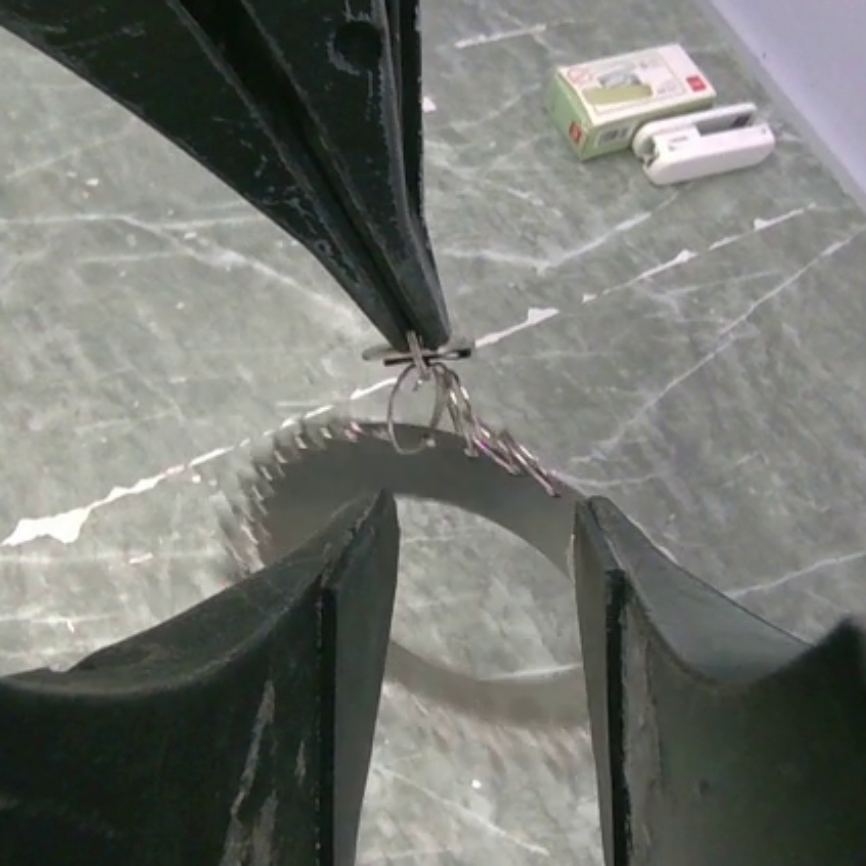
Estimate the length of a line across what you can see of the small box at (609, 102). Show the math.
Physical span: about 11.6 cm
Endpoints: (554, 118), (704, 77)
Span in the image = sqrt((704 - 554)^2 + (118 - 77)^2) = 156 px
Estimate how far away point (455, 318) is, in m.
0.49
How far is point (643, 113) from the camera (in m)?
0.56
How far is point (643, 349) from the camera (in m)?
0.52
